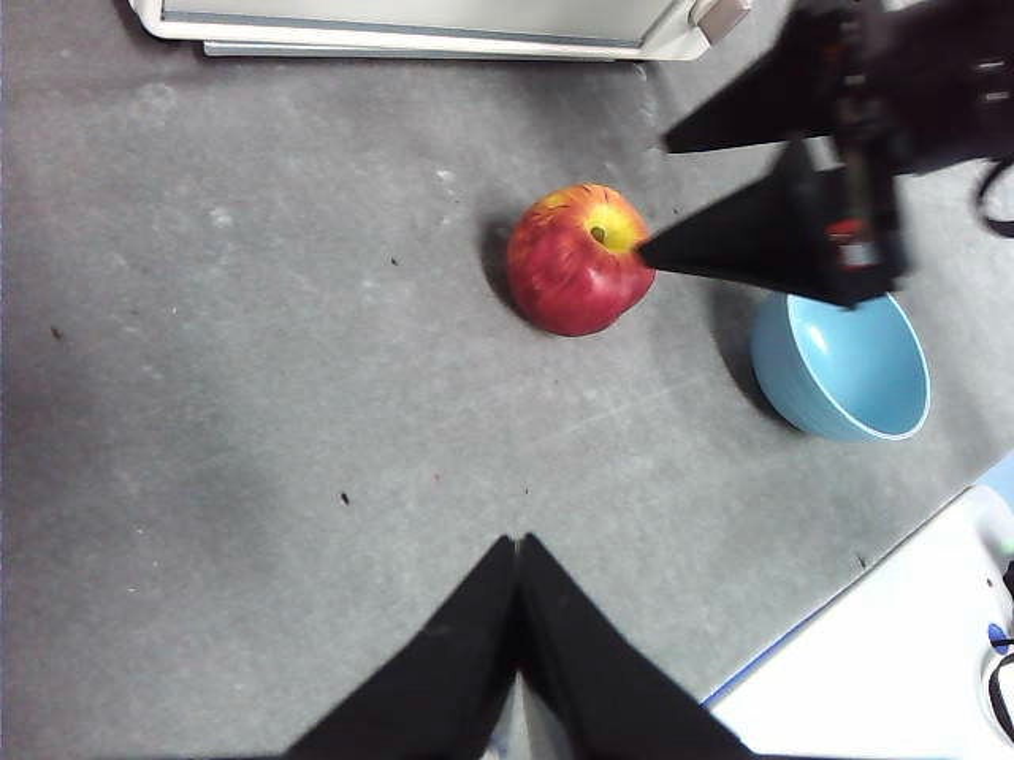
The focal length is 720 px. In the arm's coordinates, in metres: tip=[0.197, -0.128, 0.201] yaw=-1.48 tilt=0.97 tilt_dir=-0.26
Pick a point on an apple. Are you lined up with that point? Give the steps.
Apple: at (579, 258)
Spot straight below the gripper: (301, 691)
Error right in the picture ≈ 0.094 m
Error up in the picture ≈ 0.193 m
Picture right, in the arm's axes = (cos(yaw), sin(yaw)) = (cos(-1.48), sin(-1.48)) = (0.091, -0.996)
Picture up, in the arm's axes = (-sin(yaw), cos(yaw)) = (0.996, 0.091)
Move = error right × picture right + error up × picture up = 0.094 × (0.091, -0.996) + 0.193 × (0.996, 0.091) = (0.201, -0.076) m
New position = tip + move = (0.197, -0.128) + (0.201, -0.076) = (0.398, -0.204) m
Distance to move = √(0.201² + (-0.076)²) = 0.215 m
Lined up (within 0.02 m)? 0.215 ≥ 0.02, so no
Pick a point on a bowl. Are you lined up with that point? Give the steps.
Bowl: at (840, 369)
Spot straight below the gripper: (301, 691)
Error right in the picture ≈ 0.327 m
Error up in the picture ≈ 0.216 m
Picture right, in the arm's axes = (cos(yaw), sin(yaw)) = (cos(-1.48), sin(-1.48)) = (0.091, -0.996)
Picture up, in the arm's axes = (-sin(yaw), cos(yaw)) = (0.996, 0.091)
Move = error right × picture right + error up × picture up = 0.327 × (0.091, -0.996) + 0.216 × (0.996, 0.091) = (0.245, -0.306) m
New position = tip + move = (0.197, -0.128) + (0.245, -0.306) = (0.442, -0.434) m
Distance to move = √(0.245² + (-0.306)²) = 0.392 m
Lined up (within 0.02 m)? 0.392 ≥ 0.02, so no
